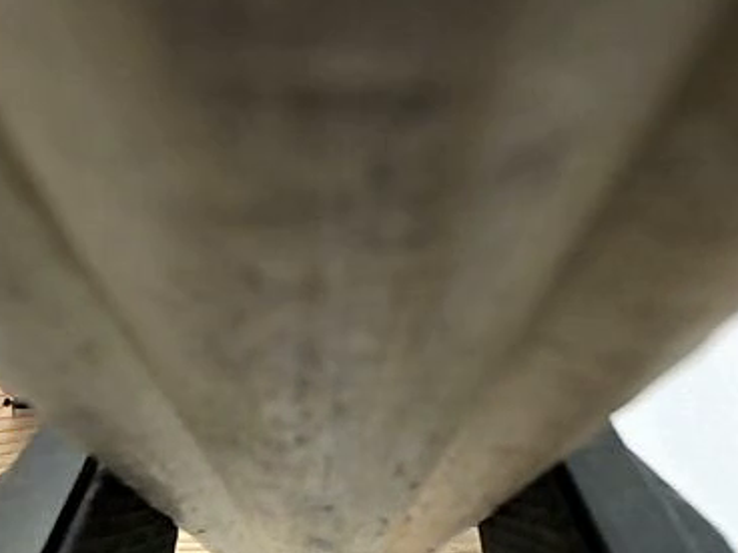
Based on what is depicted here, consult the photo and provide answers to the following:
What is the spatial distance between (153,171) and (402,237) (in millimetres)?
16

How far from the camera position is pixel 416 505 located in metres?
0.072

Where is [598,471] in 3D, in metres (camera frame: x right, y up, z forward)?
(0.024, -0.021, 0.065)

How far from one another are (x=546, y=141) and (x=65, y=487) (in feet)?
0.185

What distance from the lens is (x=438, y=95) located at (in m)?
0.033

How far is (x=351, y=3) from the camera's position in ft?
0.099

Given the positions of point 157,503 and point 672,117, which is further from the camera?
point 157,503

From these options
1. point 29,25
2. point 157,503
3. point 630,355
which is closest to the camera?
point 29,25

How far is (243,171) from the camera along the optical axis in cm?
3.5

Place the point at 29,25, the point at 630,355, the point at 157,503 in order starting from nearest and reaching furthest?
the point at 29,25 → the point at 630,355 → the point at 157,503

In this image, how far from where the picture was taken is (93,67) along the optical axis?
3.1 cm

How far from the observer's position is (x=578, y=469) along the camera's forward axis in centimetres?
6.5

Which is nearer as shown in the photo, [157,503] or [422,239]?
[422,239]

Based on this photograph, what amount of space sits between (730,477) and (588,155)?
0.225m

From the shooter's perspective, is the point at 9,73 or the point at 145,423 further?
the point at 145,423

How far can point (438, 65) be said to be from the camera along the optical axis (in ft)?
0.107

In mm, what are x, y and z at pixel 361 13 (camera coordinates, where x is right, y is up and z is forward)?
(0, 13, 31)

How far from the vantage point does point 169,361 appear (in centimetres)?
4.7

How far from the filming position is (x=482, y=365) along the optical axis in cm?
5.0

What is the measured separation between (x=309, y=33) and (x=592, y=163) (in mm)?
18

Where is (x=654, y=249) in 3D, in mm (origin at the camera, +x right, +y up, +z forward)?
(18, 2, 42)

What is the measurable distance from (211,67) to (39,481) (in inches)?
2.03

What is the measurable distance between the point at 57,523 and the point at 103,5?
5.0cm
